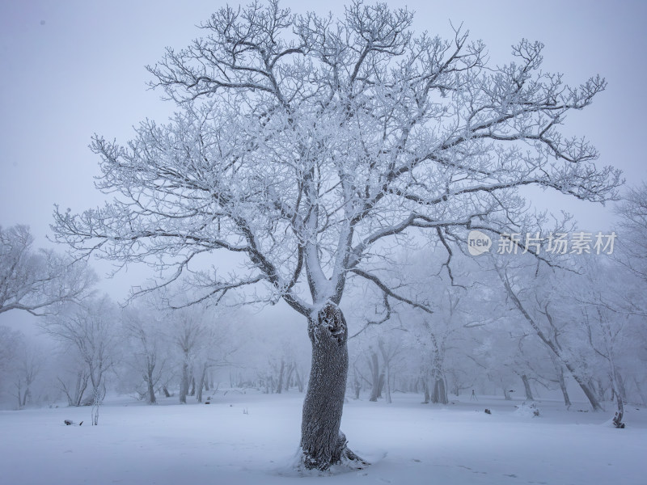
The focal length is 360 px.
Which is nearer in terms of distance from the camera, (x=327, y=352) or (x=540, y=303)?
(x=327, y=352)

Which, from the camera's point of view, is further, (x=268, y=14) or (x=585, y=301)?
(x=585, y=301)

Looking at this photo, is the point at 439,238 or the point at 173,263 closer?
the point at 173,263

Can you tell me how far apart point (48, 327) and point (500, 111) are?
3270 centimetres

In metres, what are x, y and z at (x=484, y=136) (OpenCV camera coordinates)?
(3.26, -2.15, 7.33)

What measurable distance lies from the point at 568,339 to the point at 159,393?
158ft

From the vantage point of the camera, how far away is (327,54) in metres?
7.63

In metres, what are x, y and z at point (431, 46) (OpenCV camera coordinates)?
(2.18, -3.96, 7.33)

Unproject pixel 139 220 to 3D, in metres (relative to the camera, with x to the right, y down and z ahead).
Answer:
(-3.23, -0.39, 6.37)

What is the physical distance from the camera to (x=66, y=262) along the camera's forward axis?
20.8 metres

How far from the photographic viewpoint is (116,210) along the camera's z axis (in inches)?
250

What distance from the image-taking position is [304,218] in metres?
6.30

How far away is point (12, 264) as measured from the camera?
1933 cm

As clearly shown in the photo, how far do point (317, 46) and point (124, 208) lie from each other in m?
5.09

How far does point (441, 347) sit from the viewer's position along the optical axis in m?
26.7

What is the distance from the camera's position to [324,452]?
6180 mm

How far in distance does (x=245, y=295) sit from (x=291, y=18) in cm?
582

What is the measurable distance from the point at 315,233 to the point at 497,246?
39.0 ft

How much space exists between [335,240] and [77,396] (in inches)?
1571

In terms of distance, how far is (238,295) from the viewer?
7.22 m

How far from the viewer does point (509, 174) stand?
23.2 ft

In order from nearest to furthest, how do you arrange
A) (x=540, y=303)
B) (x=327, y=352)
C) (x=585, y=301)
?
(x=327, y=352)
(x=585, y=301)
(x=540, y=303)

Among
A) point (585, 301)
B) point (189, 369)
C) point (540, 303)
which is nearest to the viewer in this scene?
point (585, 301)
